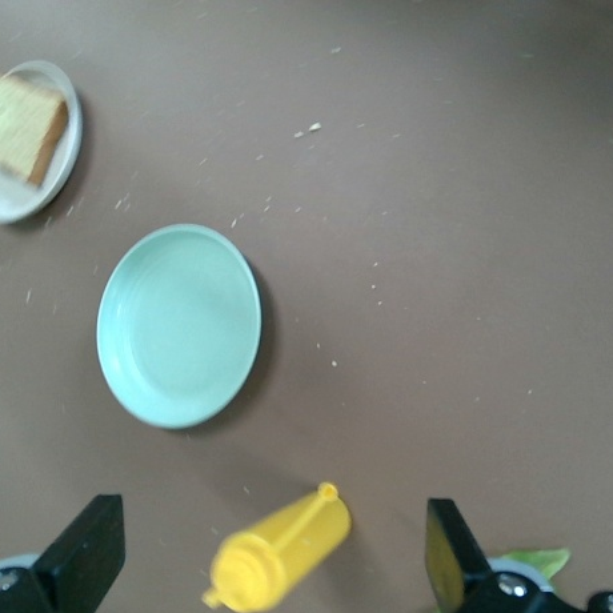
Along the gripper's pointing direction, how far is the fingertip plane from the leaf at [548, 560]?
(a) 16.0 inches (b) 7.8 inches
(b) 7.8 inches

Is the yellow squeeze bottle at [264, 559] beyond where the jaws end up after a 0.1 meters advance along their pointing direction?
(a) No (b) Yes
(b) Yes

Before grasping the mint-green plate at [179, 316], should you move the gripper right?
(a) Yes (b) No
(b) No

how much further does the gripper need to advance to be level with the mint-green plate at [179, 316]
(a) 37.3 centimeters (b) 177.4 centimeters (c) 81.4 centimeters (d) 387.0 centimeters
(a) 37.3 centimeters

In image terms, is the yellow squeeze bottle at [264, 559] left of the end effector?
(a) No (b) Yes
(b) Yes

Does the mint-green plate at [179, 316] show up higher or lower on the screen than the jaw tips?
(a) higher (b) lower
(a) higher

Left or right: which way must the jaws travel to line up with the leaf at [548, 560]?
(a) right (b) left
(a) right

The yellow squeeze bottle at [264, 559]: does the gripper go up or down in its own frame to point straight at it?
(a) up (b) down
(b) down

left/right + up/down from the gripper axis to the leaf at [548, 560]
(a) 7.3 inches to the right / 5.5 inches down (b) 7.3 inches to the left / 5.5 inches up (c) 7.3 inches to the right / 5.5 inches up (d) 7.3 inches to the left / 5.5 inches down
(a) 7.3 inches to the right / 5.5 inches down

